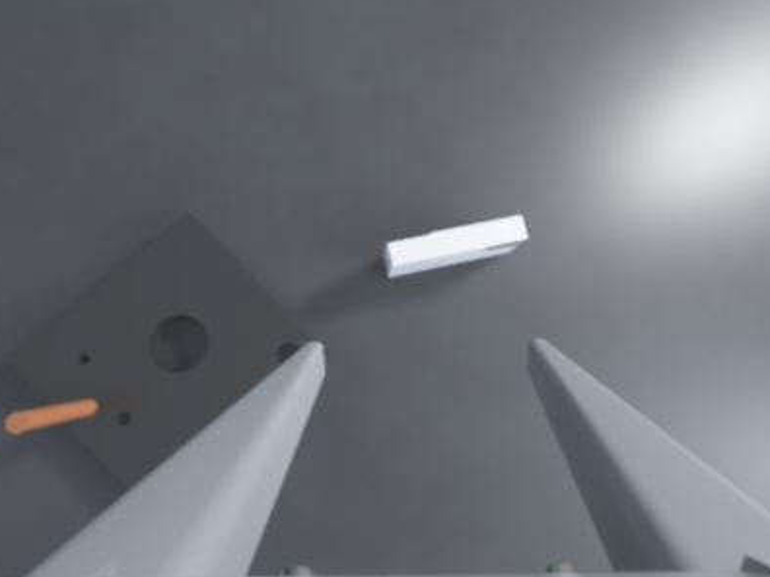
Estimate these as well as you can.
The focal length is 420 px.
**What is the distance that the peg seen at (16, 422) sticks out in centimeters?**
4 cm

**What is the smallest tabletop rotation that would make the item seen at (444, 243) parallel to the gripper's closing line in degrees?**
12°

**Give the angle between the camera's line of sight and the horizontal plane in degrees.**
82°

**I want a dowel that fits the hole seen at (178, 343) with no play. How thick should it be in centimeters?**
3 cm

